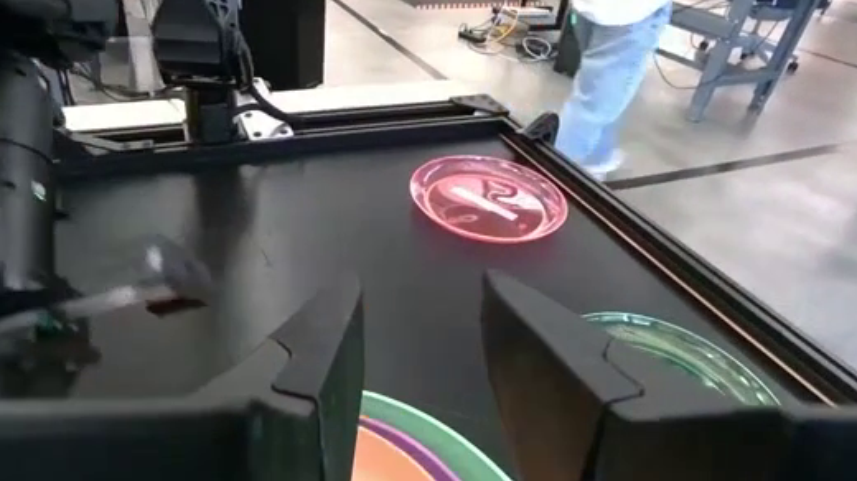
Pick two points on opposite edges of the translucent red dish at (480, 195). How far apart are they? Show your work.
Real size ≈ 15.7 cm
Edges: (411, 188), (566, 210)
Size in pixels = sqrt((566 - 411)^2 + (210 - 188)^2) = 157 px
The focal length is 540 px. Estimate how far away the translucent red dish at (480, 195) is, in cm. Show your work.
Depth = focal length * real size / size in pixels = 540 * 15.7 / 157 = 54.0 cm
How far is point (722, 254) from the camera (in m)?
1.984
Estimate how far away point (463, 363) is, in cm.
37.2
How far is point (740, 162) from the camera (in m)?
2.652
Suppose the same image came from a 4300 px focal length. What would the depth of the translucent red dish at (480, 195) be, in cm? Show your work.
Depth = focal length * real size / size in pixels = 4300 * 15.7 / 157 = 430.0 cm
